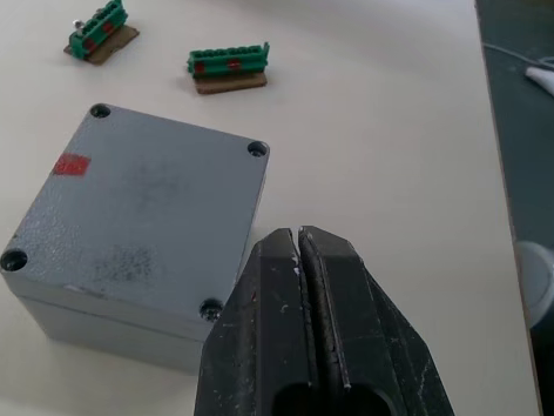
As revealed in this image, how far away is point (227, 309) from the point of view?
0.233 feet

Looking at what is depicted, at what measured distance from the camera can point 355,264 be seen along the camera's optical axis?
75 mm

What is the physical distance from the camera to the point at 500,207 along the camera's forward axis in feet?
0.755

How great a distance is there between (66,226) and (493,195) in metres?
0.198

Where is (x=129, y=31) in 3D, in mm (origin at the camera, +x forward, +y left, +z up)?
(259, 85, 101)

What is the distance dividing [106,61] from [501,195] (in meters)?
0.218

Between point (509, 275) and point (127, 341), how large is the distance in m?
0.163

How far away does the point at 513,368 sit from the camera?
0.590 ft

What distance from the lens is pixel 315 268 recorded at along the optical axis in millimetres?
77

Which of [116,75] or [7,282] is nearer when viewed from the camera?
[7,282]

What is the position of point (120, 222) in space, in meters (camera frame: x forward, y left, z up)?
(0.132, 0.046, -0.004)

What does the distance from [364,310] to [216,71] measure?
0.198 m

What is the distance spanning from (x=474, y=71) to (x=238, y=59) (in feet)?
0.502

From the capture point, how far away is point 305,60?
0.890 ft

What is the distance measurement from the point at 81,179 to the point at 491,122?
0.741 feet

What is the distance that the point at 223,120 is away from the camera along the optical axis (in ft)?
0.770

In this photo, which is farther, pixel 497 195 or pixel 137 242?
pixel 497 195

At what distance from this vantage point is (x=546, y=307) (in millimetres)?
301

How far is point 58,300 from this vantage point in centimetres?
12.5

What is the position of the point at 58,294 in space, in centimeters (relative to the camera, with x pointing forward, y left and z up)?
(12.1, 5.9, -2.3)

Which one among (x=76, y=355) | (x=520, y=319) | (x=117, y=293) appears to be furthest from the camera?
(x=520, y=319)

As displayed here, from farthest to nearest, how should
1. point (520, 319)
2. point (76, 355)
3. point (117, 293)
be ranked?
point (520, 319)
point (76, 355)
point (117, 293)
